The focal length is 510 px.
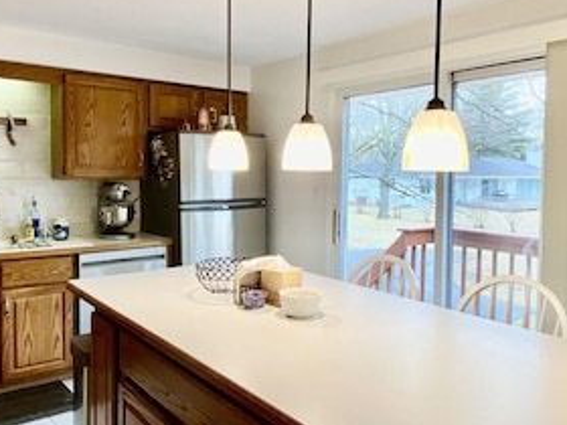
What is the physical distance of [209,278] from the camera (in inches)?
82.6

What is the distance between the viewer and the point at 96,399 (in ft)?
6.69

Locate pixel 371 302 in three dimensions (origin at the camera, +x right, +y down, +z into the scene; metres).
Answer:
(0.34, 0.34, 1.98)

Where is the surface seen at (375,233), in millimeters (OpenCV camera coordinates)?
(646, 142, 3565)

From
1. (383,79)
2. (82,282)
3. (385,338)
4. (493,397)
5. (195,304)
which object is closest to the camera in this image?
(493,397)

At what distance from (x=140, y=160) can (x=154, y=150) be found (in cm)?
13

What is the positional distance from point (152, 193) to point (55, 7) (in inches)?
59.8

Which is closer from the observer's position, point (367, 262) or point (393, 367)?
point (393, 367)

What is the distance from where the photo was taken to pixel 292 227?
404cm

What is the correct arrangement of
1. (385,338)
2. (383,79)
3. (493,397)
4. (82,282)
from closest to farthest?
1. (493,397)
2. (385,338)
3. (82,282)
4. (383,79)

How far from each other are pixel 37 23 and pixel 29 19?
0.28 ft

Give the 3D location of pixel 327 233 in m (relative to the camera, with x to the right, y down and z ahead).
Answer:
(0.32, 0.15, 3.73)

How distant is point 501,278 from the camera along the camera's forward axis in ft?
6.52

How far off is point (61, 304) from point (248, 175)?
161cm

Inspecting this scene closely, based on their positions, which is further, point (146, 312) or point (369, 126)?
point (369, 126)

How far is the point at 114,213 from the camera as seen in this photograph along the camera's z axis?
3912mm

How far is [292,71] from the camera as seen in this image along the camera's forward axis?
13.0ft

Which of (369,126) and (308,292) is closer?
(308,292)

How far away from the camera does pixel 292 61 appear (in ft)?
13.1

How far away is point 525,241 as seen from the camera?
271 centimetres

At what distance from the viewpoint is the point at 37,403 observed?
3127 millimetres

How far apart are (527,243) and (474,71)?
98 centimetres

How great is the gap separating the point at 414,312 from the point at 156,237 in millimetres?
2469
